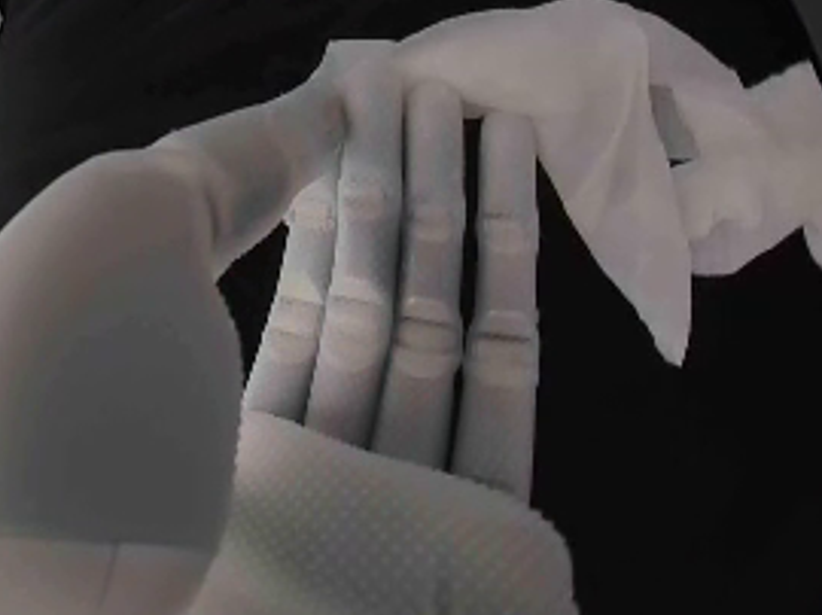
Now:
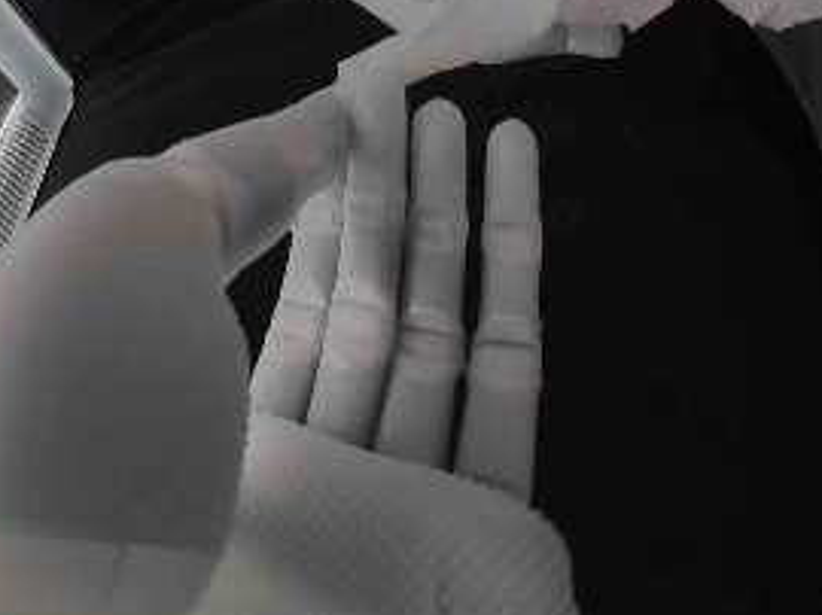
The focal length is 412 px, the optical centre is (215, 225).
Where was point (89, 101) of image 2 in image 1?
[16, 15]
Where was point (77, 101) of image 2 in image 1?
[4, 18]
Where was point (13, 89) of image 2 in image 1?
out of view
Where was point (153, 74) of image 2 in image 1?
out of view
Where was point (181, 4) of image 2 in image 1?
out of view
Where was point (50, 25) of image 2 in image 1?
out of view
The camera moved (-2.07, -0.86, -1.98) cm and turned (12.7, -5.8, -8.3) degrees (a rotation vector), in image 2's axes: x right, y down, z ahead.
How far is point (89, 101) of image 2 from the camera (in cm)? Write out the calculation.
Match in image 1: (16, 15)
Lens distortion: too large to triangulate
Depth ≈ 148.6 cm
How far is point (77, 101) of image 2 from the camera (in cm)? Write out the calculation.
Match in image 1: (4, 18)
Lens distortion: too large to triangulate
Depth ≈ 157.2 cm
